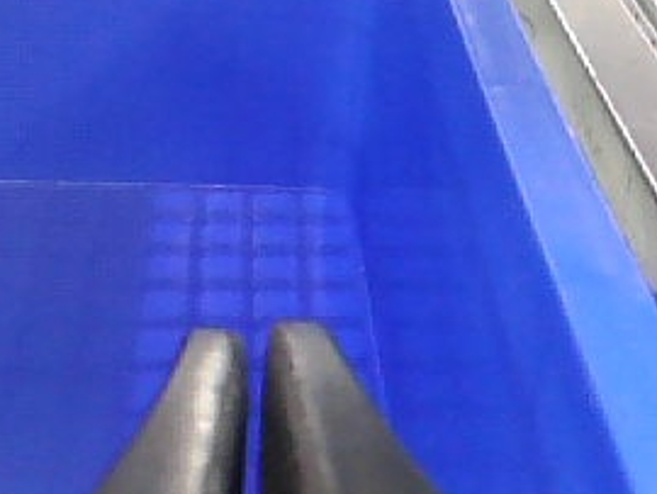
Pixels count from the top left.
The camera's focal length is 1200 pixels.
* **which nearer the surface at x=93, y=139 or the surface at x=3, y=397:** The surface at x=3, y=397
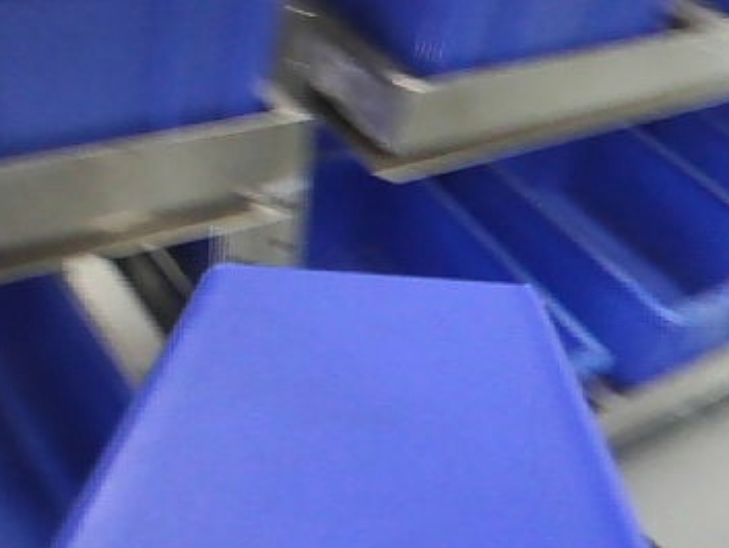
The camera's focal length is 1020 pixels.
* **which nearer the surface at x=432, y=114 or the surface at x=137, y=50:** The surface at x=137, y=50
